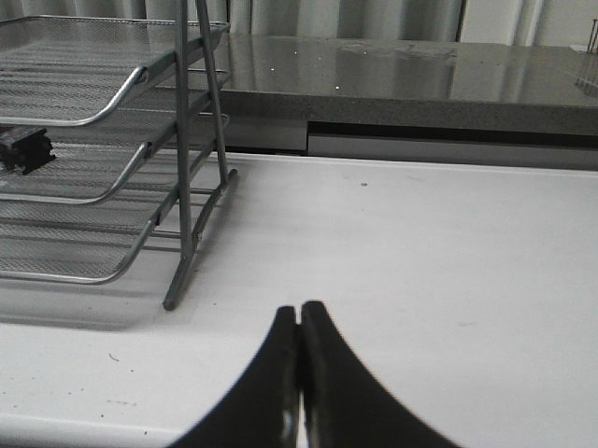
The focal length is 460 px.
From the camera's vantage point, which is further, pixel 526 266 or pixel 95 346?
pixel 526 266

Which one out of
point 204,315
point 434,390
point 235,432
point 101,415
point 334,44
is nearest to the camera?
point 235,432

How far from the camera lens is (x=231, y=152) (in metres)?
0.696

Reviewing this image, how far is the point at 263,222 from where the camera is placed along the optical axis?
1.701ft

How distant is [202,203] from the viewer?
1.773 feet

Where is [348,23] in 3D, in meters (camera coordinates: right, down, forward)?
(0.129, -0.462, 1.127)

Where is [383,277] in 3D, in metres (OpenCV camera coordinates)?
(0.082, 0.060, 0.432)

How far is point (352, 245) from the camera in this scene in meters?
0.480

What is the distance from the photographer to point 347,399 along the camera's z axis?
7.1 centimetres

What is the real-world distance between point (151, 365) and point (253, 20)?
0.983 m

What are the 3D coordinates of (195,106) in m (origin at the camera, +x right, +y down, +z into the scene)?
(-0.099, -0.105, 0.455)

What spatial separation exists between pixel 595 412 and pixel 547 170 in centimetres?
43.9

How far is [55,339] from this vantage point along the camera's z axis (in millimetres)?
352

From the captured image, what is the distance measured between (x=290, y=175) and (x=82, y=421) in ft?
1.331

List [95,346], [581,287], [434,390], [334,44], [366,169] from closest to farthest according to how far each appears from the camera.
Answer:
[434,390], [95,346], [581,287], [366,169], [334,44]

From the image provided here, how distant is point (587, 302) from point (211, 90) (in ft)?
1.348

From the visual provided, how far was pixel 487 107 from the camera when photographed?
0.626m

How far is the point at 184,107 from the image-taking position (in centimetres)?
38.9

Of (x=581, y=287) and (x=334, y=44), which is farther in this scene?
(x=334, y=44)

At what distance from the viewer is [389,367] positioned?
337 millimetres

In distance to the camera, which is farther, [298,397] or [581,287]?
[581,287]

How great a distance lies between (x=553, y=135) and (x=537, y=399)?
461mm

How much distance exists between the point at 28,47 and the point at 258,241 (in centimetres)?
35.6
